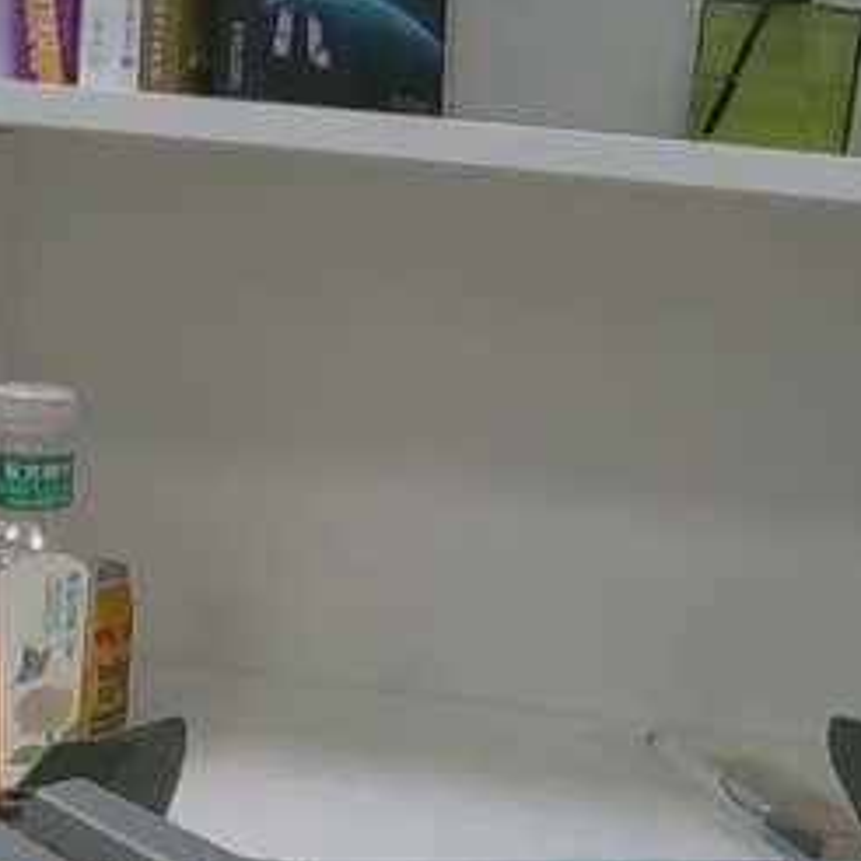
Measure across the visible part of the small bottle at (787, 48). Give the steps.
Physical size ≈ 8.4 cm
Edges: (698, 37), (857, 57)
Size in pixels = √((857 − 698)² + (57 − 37)²) = 160 px
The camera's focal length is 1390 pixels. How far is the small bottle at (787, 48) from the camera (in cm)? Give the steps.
Depth = focal length × physical size / size in pixels = 1390 × 8.4 / 160 = 73.0 cm
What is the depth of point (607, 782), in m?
0.75
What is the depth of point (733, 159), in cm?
55.5
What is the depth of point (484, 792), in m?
0.72
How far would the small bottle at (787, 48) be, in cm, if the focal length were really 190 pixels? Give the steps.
Depth = focal length × physical size / size in pixels = 190 × 8.4 / 160 = 10.0 cm
